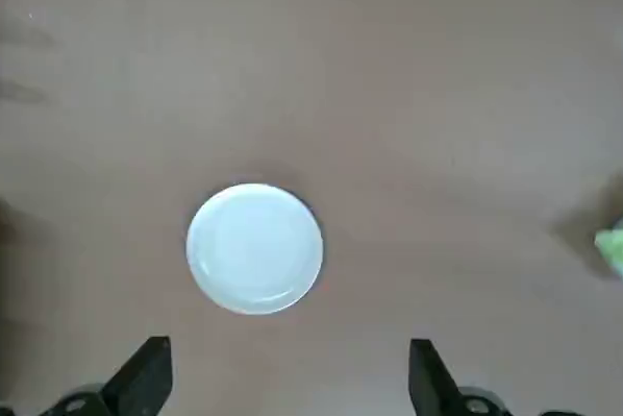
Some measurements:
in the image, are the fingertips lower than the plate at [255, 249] yes
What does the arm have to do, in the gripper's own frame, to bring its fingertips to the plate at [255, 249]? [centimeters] left: 8.0 cm, down: 5.2 cm and forward: 40.4 cm
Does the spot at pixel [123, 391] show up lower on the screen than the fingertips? yes
